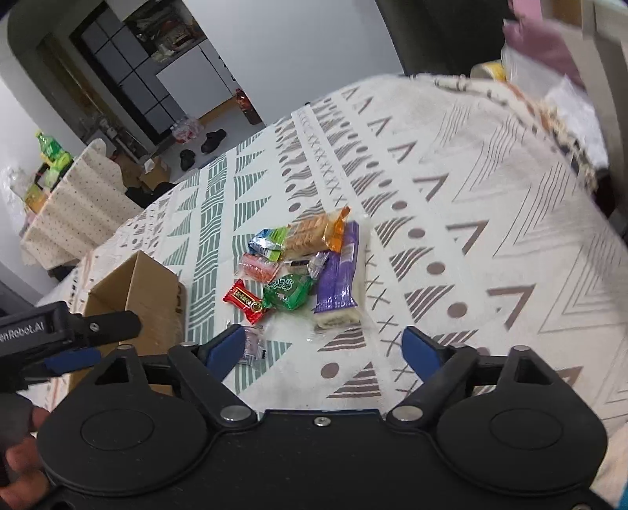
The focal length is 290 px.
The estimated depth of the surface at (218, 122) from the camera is 90in.
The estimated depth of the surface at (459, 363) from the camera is 3in.
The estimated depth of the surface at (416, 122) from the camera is 15in.
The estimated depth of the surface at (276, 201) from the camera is 17in.
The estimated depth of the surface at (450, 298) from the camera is 9in.
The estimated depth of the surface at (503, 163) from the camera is 10in.
